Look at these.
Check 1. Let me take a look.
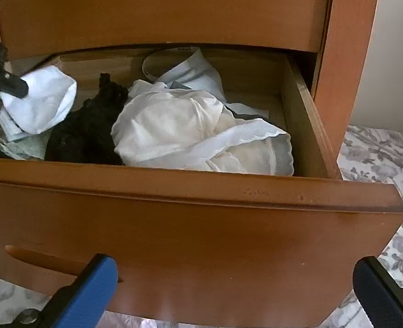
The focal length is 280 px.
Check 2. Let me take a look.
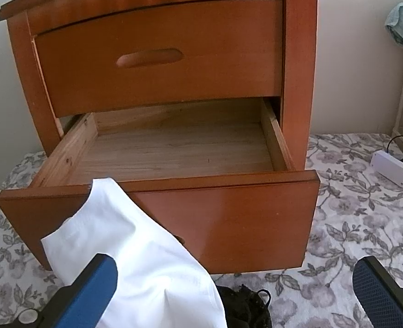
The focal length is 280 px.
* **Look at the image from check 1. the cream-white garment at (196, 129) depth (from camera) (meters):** 0.219
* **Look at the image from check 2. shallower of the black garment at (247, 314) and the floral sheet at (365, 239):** black garment
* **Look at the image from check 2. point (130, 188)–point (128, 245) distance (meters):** 0.055
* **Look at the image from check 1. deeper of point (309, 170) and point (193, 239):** point (309, 170)
